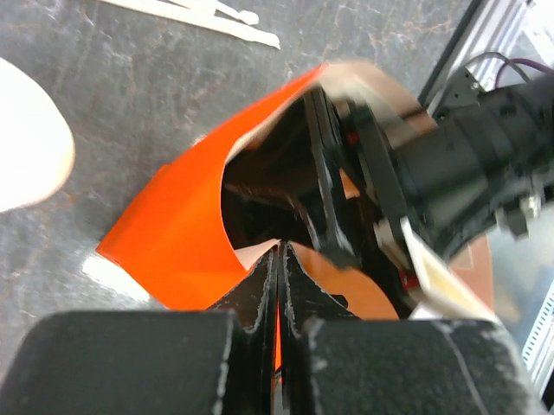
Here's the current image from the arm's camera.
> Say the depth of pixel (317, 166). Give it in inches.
Its depth is about 5.7 inches.
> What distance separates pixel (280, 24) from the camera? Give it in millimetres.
That's 408 millimetres.
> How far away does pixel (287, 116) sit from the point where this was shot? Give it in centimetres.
Looks like 19.1 centimetres.
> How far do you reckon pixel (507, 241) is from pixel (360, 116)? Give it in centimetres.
It comes to 58.7 centimetres.
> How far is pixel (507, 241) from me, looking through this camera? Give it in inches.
That's 24.3 inches.
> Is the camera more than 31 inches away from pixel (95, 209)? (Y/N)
N.
